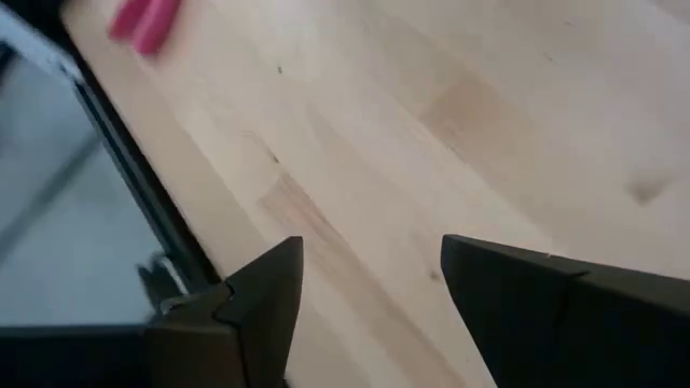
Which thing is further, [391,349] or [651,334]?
[391,349]

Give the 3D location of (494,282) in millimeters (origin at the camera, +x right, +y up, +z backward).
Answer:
(34, -20, -78)

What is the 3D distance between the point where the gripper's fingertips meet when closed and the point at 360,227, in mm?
135

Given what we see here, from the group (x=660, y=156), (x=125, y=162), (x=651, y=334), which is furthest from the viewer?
(x=125, y=162)

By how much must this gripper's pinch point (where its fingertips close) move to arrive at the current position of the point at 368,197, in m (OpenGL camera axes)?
(0.007, 0.015, -0.137)

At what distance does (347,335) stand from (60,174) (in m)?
1.97

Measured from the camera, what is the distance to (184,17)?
34.1 cm

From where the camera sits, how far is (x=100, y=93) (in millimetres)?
369

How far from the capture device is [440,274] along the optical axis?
0.725 ft

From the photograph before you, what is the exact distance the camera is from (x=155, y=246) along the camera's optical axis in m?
0.30

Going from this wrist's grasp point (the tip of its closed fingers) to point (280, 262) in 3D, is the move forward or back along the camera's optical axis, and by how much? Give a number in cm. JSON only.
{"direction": "back", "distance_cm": 2.5}

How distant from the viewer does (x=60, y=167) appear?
1.66 metres

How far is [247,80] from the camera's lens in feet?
0.99

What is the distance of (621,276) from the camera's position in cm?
5.9

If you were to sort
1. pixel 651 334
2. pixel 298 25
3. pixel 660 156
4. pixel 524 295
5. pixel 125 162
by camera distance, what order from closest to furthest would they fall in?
pixel 651 334, pixel 524 295, pixel 660 156, pixel 298 25, pixel 125 162

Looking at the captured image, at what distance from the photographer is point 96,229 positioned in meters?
1.50

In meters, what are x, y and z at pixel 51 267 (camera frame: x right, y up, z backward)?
(-1.309, -0.335, -1.554)

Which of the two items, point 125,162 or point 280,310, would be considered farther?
point 125,162

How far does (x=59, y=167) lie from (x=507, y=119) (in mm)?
2060

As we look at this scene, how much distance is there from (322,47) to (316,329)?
21.4cm

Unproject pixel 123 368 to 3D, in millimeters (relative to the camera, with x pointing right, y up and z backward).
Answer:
(-22, -17, -34)

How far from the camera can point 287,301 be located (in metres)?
0.09

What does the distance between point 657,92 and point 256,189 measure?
0.878 ft

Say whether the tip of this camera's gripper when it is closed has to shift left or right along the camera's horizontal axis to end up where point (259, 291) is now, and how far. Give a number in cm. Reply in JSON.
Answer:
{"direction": "left", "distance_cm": 2.7}

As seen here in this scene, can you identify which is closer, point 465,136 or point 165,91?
point 465,136

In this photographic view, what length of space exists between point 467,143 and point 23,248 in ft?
7.09

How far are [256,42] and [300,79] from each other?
0.202 feet
